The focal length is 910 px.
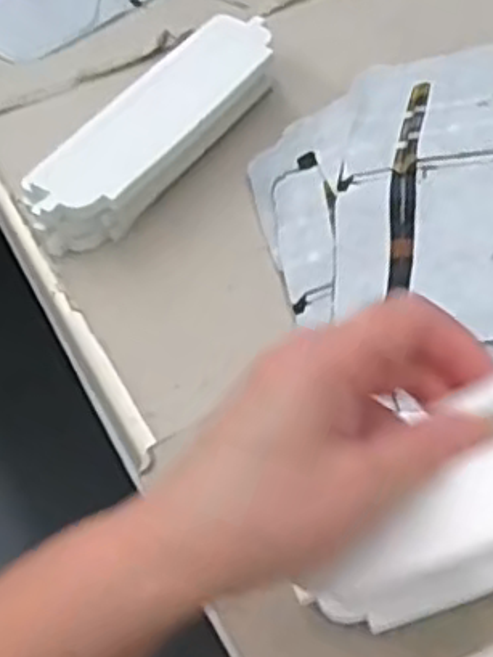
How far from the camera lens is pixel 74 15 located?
2.110 ft

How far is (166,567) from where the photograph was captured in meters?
0.27

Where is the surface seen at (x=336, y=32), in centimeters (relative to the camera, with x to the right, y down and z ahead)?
(6.0, -19.2, 59.5)

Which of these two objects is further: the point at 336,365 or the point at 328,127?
the point at 328,127

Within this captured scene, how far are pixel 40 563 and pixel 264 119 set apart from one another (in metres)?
0.35

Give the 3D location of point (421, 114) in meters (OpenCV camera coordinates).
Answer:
(0.096, -0.116, 0.492)

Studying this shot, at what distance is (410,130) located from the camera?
1.604ft

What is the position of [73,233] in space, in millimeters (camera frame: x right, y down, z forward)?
(-92, -51, 504)

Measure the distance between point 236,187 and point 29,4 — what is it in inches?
9.39

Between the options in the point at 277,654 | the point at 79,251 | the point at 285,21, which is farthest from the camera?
the point at 285,21

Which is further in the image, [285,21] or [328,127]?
[285,21]

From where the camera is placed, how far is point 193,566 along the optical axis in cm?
26.8

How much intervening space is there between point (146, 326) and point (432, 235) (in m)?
0.15

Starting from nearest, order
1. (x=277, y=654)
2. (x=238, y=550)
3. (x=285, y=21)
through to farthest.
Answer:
(x=238, y=550) < (x=277, y=654) < (x=285, y=21)

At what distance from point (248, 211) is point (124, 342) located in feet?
0.34

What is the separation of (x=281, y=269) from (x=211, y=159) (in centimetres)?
9.9

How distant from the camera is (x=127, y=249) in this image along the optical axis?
50.9 centimetres

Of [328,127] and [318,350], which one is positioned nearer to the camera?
[318,350]

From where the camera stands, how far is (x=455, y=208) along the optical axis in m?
0.45

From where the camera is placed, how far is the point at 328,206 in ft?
1.60

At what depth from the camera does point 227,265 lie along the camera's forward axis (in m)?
0.49

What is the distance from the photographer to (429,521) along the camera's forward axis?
288 mm

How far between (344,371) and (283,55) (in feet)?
1.16
